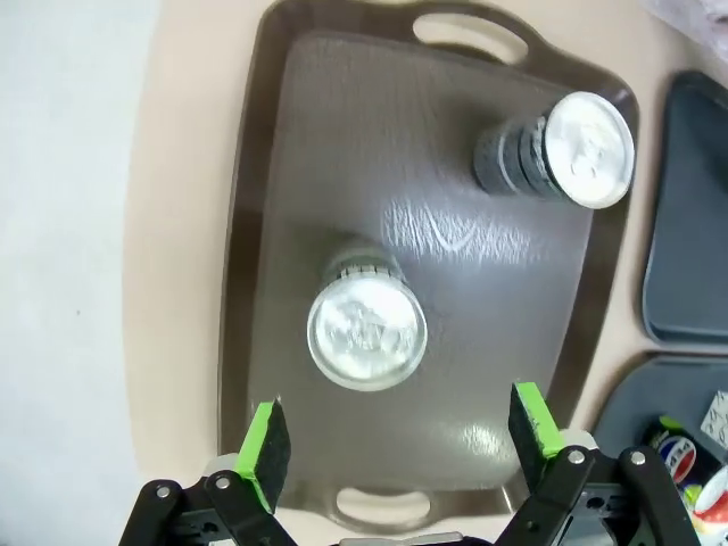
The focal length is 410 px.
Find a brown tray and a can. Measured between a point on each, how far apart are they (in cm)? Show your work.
Brown tray: pixel (365, 118), depth ≈ 26.6 cm
Can: pixel (367, 324), depth ≈ 17.7 cm
Offset across the image ≈ 12.8 cm
Depth offset = 26.6 - 17.7 = 8.9 cm
Total distance = sqrt(offset across the image^2 + depth offset^2) = sqrt(12.8^2 + 8.9^2) = 15.6 cm
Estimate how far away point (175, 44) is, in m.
0.247
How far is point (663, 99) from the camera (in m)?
0.275
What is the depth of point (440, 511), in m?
0.336
